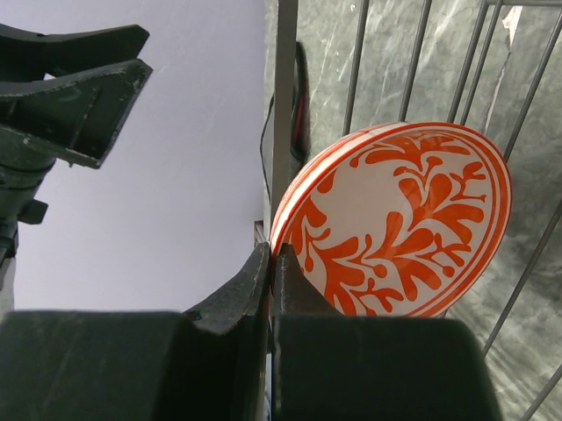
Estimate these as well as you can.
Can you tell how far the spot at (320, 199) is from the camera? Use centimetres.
14.9cm.
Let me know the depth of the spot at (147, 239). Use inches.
30.0in.
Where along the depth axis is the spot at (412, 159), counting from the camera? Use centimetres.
15.2cm.
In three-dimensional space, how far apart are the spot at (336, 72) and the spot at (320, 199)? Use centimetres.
25.6cm.
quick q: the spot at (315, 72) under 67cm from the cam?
Yes.
